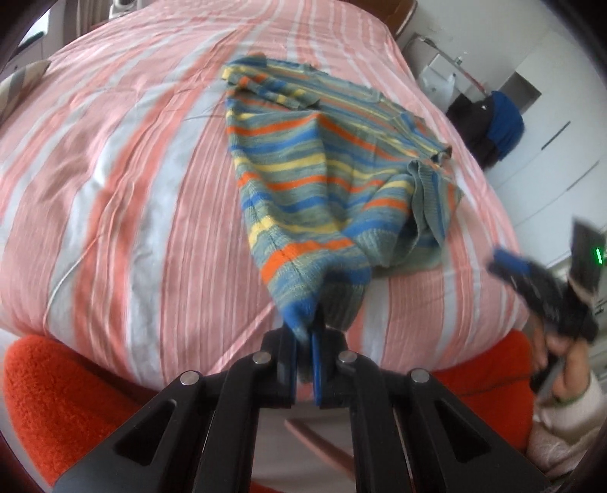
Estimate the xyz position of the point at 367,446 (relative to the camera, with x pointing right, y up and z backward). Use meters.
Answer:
(0.016, -0.048, -0.041)

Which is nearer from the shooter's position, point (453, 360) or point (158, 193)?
point (158, 193)

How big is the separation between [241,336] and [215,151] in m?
0.16

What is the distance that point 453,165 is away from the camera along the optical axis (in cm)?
40.0

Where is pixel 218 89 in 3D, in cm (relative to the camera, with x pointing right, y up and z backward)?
(-10.6, 20.8, -23.4)

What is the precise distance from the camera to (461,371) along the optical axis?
354mm

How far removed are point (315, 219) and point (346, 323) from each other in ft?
0.25

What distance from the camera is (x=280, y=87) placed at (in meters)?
0.25

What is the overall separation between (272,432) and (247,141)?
0.69m

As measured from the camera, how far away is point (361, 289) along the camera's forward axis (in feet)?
0.48

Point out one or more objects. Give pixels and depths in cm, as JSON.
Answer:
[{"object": "striped knit sweater", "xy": [322, 166], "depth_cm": 18.7}, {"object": "bed", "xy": [114, 189], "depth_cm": 14.4}]

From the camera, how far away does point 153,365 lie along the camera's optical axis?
0.13 metres

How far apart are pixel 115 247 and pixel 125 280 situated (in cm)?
2.7

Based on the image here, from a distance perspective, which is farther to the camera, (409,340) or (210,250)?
(409,340)

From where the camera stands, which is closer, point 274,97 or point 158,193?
point 158,193

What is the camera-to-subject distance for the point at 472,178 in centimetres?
41.7

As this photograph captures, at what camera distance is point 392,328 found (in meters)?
0.20

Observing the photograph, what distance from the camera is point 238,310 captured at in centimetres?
15.5
